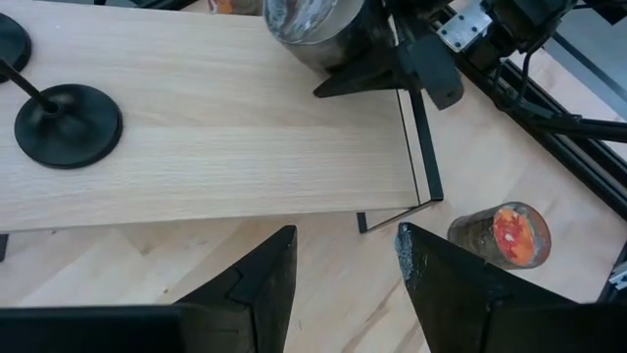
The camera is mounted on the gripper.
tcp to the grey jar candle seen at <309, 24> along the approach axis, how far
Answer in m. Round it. Close to 0.15 m.
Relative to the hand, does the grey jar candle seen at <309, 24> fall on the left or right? Pretty sure it's left.
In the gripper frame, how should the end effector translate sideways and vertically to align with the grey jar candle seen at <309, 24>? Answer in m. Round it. The gripper should go 0.02 m to the left and 0.08 m up.
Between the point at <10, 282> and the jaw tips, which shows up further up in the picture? The jaw tips are further up in the picture.
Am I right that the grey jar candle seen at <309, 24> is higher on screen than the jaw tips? Yes.
